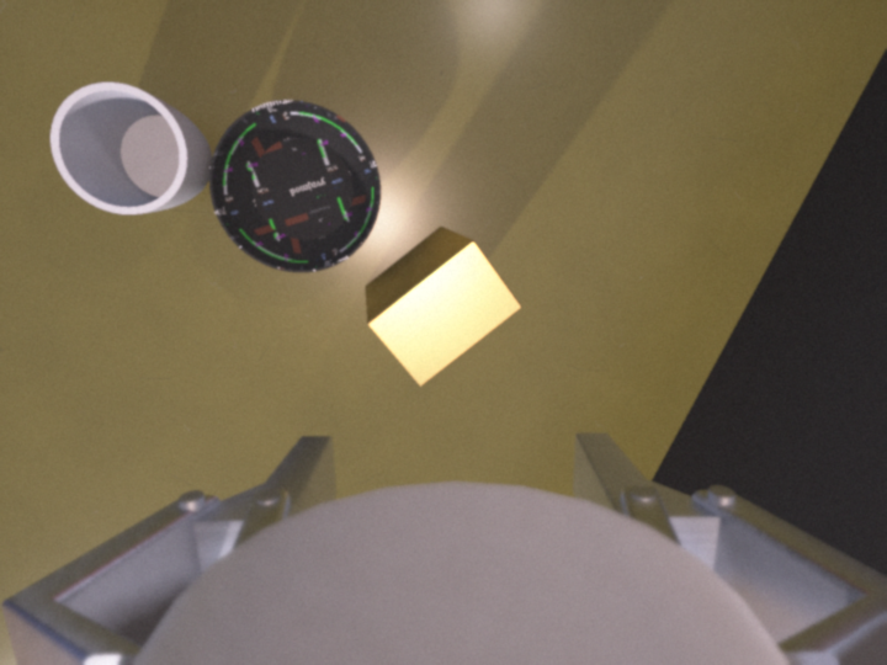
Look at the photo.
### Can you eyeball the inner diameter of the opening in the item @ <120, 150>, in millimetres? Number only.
60

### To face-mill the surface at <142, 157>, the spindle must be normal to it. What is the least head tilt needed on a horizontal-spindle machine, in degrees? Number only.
90

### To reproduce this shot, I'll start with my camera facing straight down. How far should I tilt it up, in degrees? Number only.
17

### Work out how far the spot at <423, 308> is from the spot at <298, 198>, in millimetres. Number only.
146

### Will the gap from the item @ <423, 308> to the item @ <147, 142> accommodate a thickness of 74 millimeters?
yes

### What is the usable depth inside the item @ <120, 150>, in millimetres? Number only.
68

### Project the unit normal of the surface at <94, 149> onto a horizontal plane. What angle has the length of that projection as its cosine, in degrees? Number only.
3

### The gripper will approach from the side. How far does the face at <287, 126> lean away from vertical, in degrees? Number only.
34

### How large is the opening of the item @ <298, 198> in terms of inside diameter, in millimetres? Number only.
102

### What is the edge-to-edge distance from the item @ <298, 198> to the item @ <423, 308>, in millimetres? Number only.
28

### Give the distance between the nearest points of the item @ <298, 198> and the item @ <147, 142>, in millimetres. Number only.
6

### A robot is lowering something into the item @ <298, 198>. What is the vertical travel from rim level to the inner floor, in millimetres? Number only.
38

